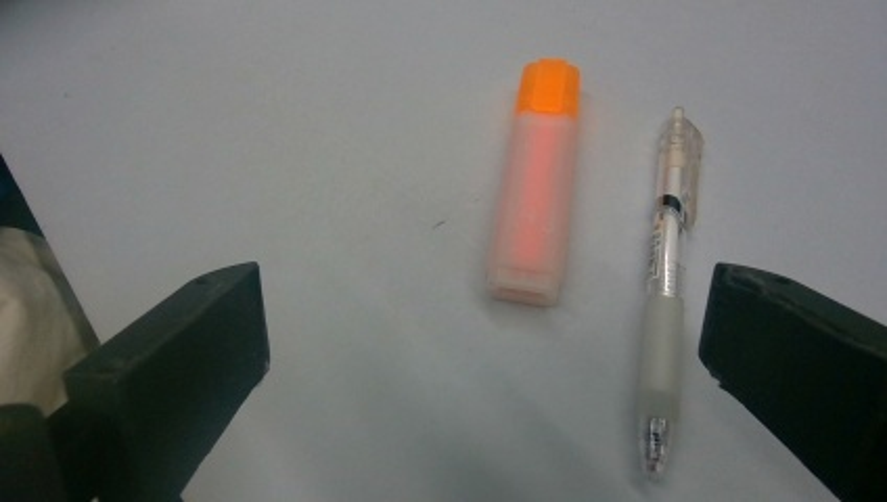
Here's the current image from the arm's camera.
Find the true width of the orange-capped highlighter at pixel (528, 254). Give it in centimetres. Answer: 2.4 cm
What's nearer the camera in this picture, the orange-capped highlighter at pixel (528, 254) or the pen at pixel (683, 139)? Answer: the orange-capped highlighter
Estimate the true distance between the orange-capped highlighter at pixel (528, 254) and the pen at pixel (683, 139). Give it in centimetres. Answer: 9.4 cm
